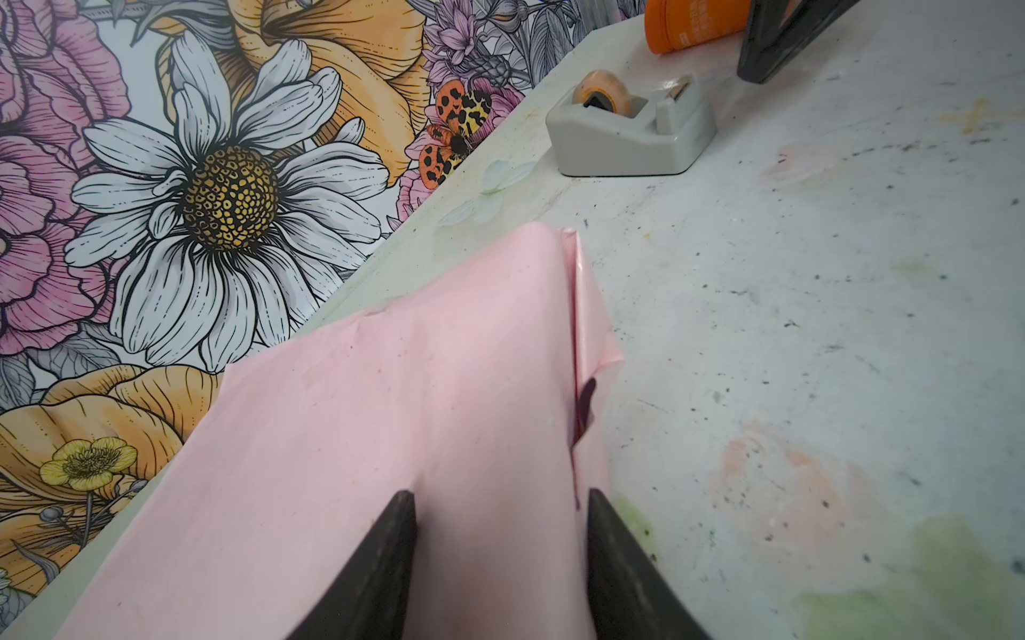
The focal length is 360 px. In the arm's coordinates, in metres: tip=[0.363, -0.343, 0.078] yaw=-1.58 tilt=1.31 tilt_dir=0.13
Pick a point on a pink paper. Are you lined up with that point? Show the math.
Pink paper: at (425, 396)
Spot straight below the gripper: (496, 516)
Error right in the image: about -0.018 m
Error up in the image: about 0.032 m
Image right, in the arm's axes = (cos(yaw), sin(yaw)) = (cos(-1.58), sin(-1.58)) = (-0.009, -1.000)
Image up, in the arm's axes = (-sin(yaw), cos(yaw)) = (1.000, -0.009)
Move = error right * image right + error up * image up = -0.018 * (-0.009, -1.000) + 0.032 * (1.000, -0.009) = (0.032, 0.018) m
New position = tip + move = (0.363, -0.343) + (0.032, 0.018) = (0.395, -0.325) m
Length of the move = sqrt(0.032^2 + 0.018^2) = 0.037 m
Lined up (within 0.02 m)? 0.037 >= 0.02, so no
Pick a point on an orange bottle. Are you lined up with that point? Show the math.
Orange bottle: at (681, 23)
Spot straight below the gripper: (496, 516)
Error right in the image: about 0.176 m
Error up in the image: about 0.372 m
Image right, in the arm's axes = (cos(yaw), sin(yaw)) = (cos(-1.58), sin(-1.58)) = (-0.009, -1.000)
Image up, in the arm's axes = (-sin(yaw), cos(yaw)) = (1.000, -0.009)
Move = error right * image right + error up * image up = 0.176 * (-0.009, -1.000) + 0.372 * (1.000, -0.009) = (0.370, -0.179) m
New position = tip + move = (0.363, -0.343) + (0.370, -0.179) = (0.733, -0.522) m
Length of the move = sqrt(0.370^2 + (-0.179)^2) = 0.411 m
Lined up (within 0.02 m)? 0.411 >= 0.02, so no
